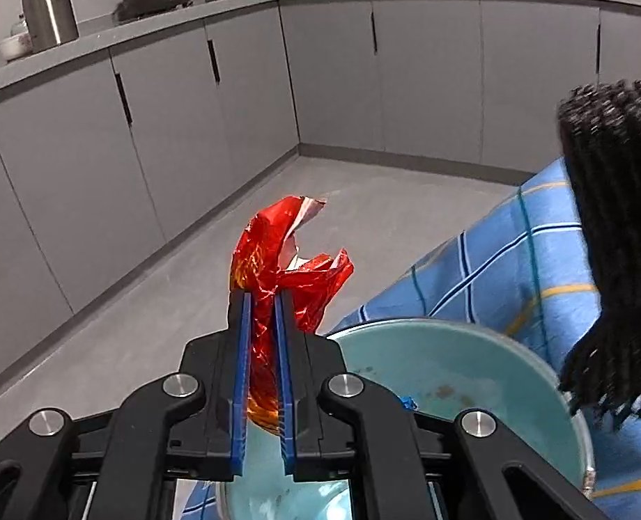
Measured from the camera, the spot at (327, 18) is 148 cm away.
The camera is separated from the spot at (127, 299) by 125 cm.
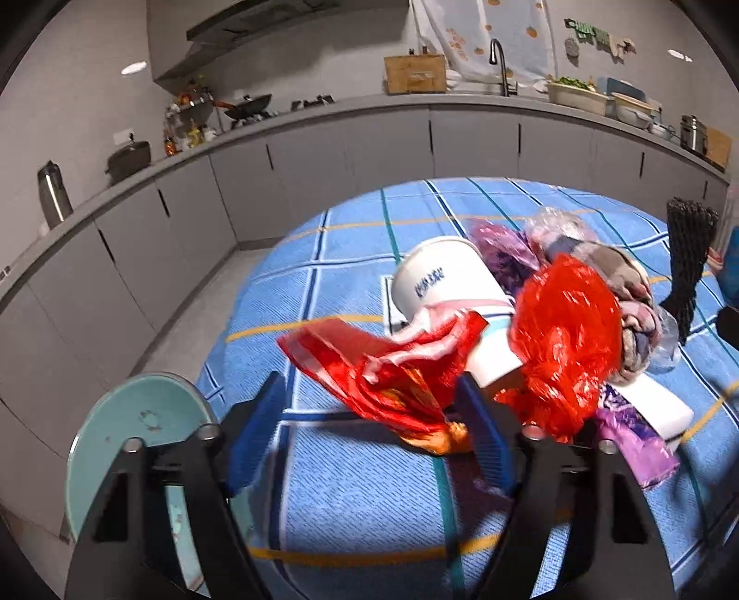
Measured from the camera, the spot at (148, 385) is 21 cm away.
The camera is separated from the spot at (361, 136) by 119 cm.
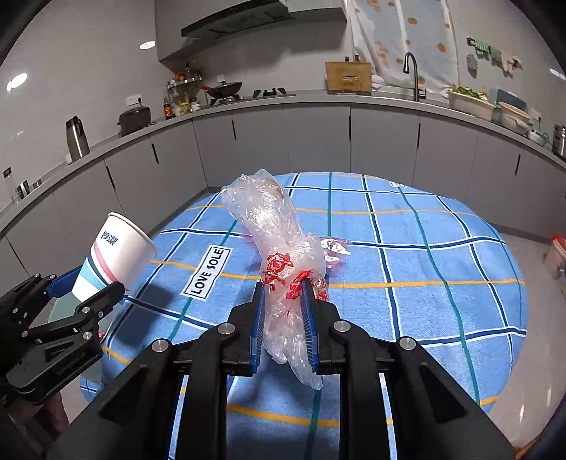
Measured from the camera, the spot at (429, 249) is 27 cm away.
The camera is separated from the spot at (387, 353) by 7 cm.
